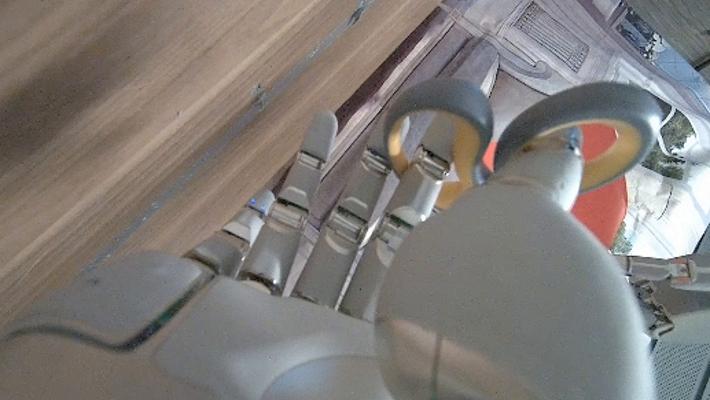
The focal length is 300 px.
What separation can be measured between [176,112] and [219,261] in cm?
17.2

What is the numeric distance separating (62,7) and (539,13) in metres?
0.978

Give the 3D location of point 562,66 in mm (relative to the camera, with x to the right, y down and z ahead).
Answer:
(498, -293, 782)

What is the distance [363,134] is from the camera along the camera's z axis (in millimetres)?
646

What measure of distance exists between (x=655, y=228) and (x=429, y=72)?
61.2 centimetres

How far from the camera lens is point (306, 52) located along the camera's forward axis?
0.347 metres

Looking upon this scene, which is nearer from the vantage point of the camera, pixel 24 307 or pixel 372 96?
pixel 24 307

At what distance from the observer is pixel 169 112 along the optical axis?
22.3cm

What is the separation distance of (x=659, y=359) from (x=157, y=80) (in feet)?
5.976

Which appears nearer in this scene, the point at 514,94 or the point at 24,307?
the point at 24,307

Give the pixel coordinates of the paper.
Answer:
(599,194)

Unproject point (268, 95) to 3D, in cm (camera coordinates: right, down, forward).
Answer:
(-9.6, -10.5, 34.1)

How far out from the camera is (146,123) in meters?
0.210

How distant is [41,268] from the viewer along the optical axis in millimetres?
216

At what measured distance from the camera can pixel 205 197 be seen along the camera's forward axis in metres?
0.385

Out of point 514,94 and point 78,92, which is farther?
point 514,94

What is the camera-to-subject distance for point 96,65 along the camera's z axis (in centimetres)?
15.4

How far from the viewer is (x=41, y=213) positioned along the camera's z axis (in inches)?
7.25
